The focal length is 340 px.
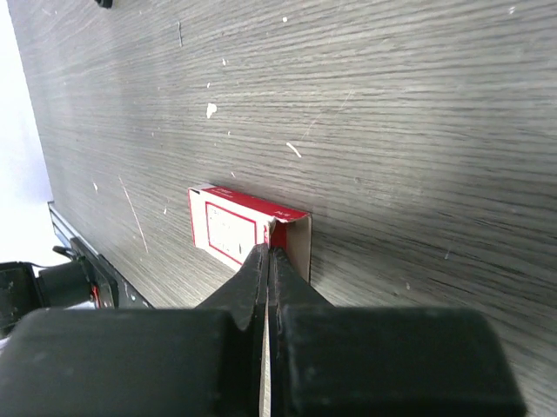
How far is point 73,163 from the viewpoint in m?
0.46

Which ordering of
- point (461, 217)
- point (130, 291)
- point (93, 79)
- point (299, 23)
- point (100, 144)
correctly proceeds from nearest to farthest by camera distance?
point (461, 217) < point (299, 23) < point (93, 79) < point (100, 144) < point (130, 291)

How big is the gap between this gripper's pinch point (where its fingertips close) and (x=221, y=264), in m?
0.07

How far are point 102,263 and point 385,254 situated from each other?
43.4 centimetres

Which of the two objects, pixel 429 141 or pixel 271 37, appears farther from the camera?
pixel 271 37

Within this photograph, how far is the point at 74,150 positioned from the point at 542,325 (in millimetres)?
491

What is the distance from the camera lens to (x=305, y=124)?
0.14m

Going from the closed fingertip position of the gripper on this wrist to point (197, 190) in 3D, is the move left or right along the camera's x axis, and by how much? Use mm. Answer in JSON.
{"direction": "left", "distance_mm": 40}

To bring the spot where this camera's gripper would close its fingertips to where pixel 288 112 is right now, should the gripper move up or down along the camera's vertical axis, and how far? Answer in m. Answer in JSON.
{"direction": "up", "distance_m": 0.060}

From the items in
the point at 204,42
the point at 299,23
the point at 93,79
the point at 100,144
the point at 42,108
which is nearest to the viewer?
the point at 299,23

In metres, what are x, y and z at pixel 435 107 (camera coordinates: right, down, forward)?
(0.047, -0.031, 0.099)

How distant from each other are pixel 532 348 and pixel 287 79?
0.12m

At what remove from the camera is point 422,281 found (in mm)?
114

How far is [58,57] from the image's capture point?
39.7 cm

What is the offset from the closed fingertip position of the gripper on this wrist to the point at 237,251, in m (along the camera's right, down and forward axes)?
(-0.016, 0.001, 0.019)

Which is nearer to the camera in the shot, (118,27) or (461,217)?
(461,217)

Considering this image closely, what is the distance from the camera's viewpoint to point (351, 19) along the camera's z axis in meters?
0.11

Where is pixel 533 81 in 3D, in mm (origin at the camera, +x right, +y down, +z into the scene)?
(62, -31, 81)

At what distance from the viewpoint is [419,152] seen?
10.5 centimetres

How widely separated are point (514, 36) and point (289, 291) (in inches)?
3.32

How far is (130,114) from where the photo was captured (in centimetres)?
27.1

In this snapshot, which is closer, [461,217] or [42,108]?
[461,217]

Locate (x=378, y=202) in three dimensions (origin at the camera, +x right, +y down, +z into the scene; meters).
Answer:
(0.037, -0.003, 0.120)

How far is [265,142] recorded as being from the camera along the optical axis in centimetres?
15.8

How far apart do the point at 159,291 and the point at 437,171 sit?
10.92 inches

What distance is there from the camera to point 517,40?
3.21 inches

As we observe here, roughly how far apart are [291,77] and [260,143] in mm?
34
